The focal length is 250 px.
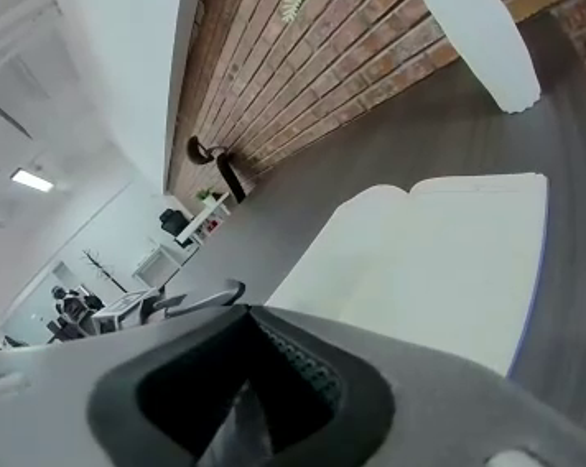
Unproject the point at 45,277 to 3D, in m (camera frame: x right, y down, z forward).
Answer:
(-4.791, 1.109, 3.518)

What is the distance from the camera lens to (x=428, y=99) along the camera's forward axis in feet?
1.386

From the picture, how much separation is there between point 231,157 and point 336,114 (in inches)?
37.45

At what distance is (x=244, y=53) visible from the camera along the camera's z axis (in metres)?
0.741

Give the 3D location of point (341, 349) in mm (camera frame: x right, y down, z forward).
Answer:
(16, 38, 81)

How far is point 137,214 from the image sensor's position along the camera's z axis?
4367 millimetres

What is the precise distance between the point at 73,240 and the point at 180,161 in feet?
11.806

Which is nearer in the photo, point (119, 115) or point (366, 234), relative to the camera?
point (366, 234)

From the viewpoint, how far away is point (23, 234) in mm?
3171

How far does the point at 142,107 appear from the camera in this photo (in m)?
1.416

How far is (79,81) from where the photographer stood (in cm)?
197.3

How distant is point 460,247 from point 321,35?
64.9 centimetres

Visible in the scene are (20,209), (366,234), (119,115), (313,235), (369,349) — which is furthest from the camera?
(20,209)

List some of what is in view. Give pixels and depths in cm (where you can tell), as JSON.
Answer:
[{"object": "white round dish", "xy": [471, 20]}, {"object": "notebook", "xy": [428, 258], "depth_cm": 21.5}]

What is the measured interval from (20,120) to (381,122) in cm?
361.0

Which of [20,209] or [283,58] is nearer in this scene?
[283,58]

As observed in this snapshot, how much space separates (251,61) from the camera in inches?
30.10

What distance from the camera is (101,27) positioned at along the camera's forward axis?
823mm
